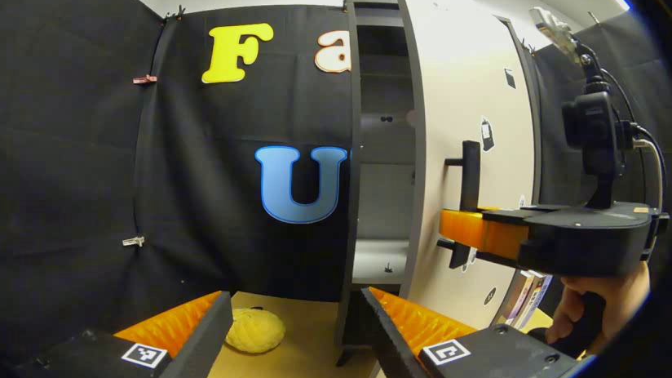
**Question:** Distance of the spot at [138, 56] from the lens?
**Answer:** 70.0 centimetres

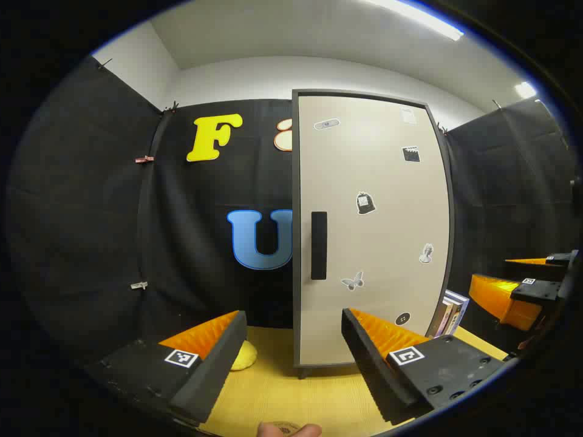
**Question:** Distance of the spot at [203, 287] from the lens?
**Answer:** 81.9 centimetres

